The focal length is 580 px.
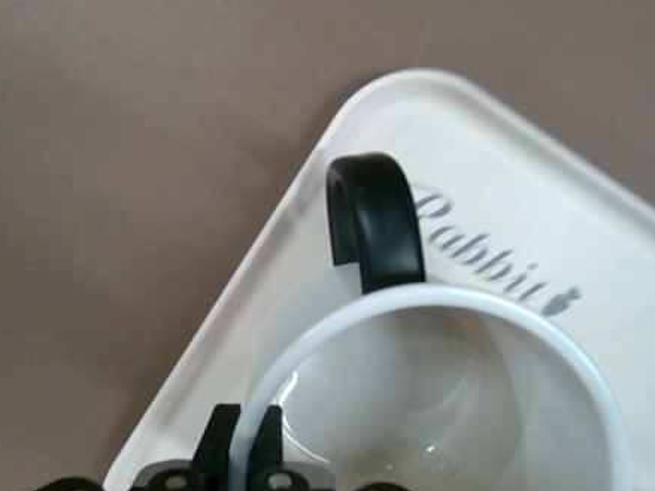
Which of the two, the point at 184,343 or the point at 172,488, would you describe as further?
the point at 184,343

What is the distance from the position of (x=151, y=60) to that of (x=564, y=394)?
17.3 centimetres

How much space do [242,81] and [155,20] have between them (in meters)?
0.038

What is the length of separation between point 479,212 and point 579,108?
5.4 centimetres

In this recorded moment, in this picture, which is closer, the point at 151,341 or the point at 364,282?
the point at 364,282

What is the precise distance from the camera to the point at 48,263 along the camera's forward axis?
0.211 m

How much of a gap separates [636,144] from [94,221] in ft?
0.679

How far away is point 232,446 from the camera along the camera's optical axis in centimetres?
13.4

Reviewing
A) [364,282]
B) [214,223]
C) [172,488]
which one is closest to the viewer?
[172,488]

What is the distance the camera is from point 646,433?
0.239 metres

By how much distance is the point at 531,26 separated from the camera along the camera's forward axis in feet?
0.718

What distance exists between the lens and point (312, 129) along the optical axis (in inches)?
8.48

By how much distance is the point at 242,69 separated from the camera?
21.1cm

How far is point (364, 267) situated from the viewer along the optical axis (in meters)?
0.139

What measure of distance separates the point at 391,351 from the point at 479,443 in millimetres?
39

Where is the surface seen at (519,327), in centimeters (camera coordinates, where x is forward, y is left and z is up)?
(14.4, -4.6, -2.0)

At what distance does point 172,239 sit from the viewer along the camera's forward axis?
21.5 centimetres

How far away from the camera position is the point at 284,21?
0.210 m

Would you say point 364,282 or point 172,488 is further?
point 364,282

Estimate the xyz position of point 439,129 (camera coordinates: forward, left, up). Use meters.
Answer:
(0.217, -0.041, 0.043)

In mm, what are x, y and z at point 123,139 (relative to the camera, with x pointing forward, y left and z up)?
(209, 76, 39)

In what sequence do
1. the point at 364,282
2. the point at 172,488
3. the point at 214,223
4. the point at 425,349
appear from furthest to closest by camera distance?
the point at 214,223, the point at 425,349, the point at 364,282, the point at 172,488

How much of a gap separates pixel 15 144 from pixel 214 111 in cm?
7.5
